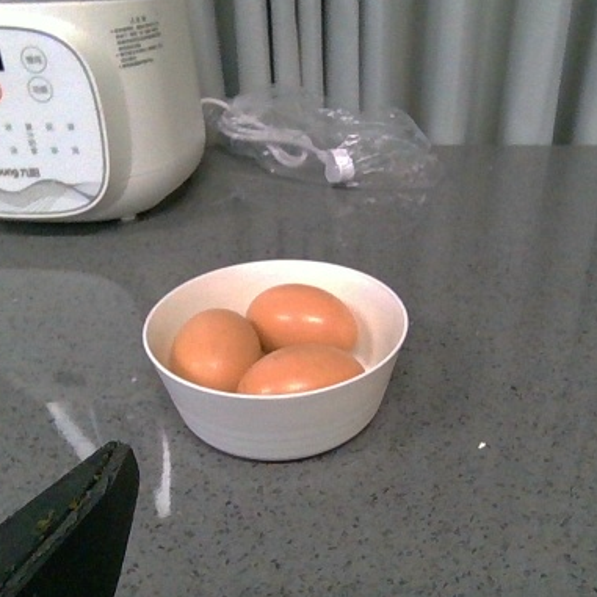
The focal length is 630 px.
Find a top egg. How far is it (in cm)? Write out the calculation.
Location: (290, 312)
Endpoints: (246, 317), (353, 317)
Apparent size = 353 - 246 = 107 px
True size ≈ 5.2 cm
Distance from the camera = focal length × true size / apparent size = 630 × 5.2 / 107 = 30.6 cm
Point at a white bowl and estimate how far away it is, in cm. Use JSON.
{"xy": [262, 428], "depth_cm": 24.5}
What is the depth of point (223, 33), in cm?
66.5
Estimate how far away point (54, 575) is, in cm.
7.7
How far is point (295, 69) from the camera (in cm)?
67.2
